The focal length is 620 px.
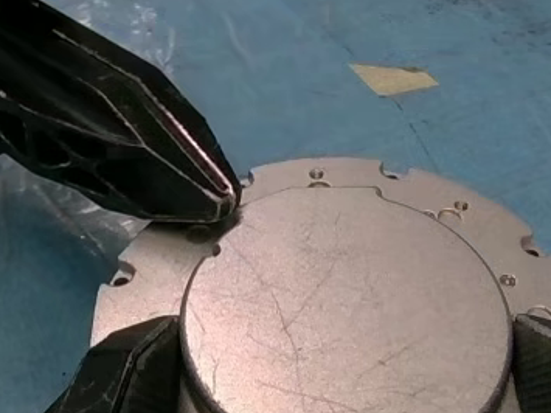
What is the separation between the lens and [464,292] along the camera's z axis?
0.099 m

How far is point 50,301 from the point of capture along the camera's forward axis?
5.95 inches

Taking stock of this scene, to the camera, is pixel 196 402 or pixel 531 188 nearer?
pixel 196 402

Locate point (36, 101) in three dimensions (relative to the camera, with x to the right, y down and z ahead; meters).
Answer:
(-0.046, -0.020, 0.119)

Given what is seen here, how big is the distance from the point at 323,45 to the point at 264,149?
0.070 metres

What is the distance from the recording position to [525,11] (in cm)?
26.6

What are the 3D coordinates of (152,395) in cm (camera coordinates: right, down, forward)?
(-1.6, 2.5, 7.9)

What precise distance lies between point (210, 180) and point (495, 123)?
0.429 ft

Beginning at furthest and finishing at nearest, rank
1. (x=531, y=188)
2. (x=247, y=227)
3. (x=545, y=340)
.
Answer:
(x=531, y=188) → (x=247, y=227) → (x=545, y=340)

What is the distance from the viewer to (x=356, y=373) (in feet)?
0.290

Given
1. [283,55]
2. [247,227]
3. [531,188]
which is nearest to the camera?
[247,227]

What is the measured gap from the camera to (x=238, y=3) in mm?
279

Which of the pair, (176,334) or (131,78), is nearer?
(176,334)

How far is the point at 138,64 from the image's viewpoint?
0.127 meters

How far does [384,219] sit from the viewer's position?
0.365 feet

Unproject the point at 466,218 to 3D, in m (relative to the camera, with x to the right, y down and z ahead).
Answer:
(0.037, 0.002, 0.119)

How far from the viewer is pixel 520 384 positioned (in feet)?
0.300

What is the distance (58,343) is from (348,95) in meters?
0.133

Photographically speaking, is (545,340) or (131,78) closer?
(545,340)

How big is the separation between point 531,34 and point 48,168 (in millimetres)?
204

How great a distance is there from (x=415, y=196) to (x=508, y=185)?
0.075 m

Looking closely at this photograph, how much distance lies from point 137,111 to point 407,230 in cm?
5.5

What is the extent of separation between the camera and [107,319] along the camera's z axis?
0.102 m
